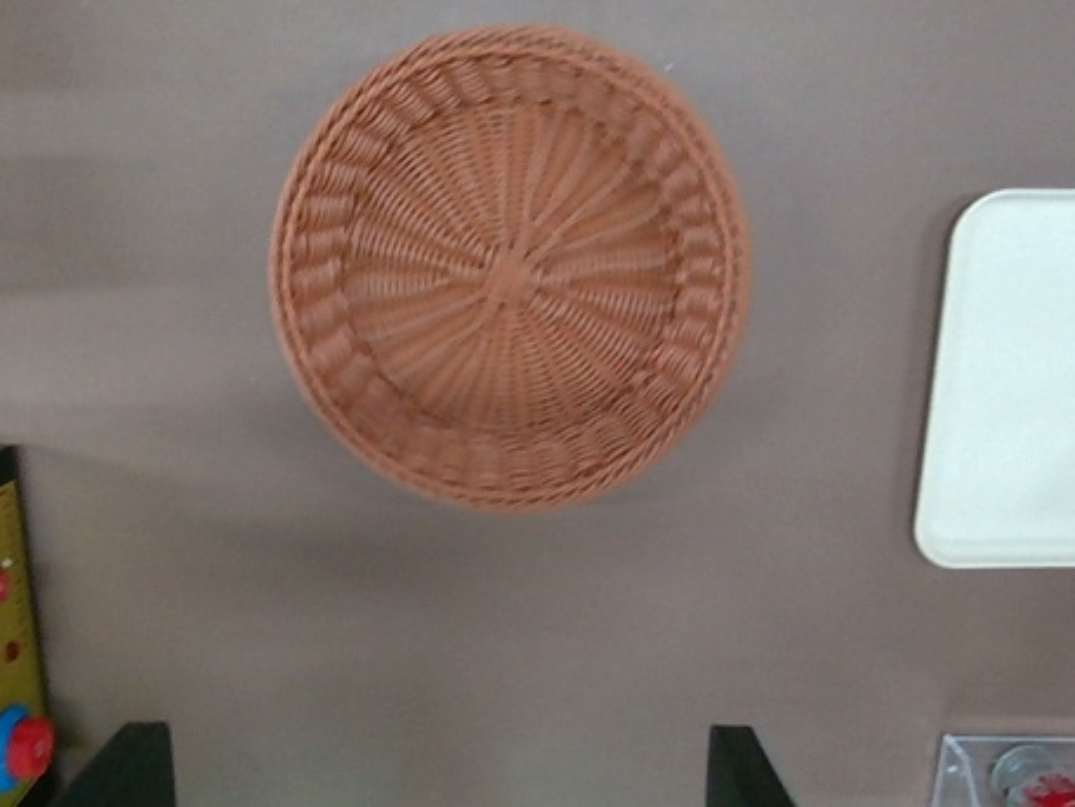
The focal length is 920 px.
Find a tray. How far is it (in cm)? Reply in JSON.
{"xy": [1071, 286], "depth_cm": 61.5}
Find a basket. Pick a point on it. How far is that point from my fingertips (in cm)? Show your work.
Where the fingertips would meet: at (447, 739), depth ≈ 16.3 cm
Basket: at (512, 270), depth ≈ 59.8 cm
Ahead = object depth − fingertip depth = 59.8 − 16.3 = 43.5 cm
Right of the fingertips ≈ 1.0 cm
Down from the fingertips ≈ -16.8 cm
Total distance = √(ahead² + right² + down²) = √(43.5² + 1.0² + (-16.8)²) = 46.6 cm
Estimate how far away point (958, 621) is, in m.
0.69
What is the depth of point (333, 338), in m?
0.60
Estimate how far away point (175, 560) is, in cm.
67.0
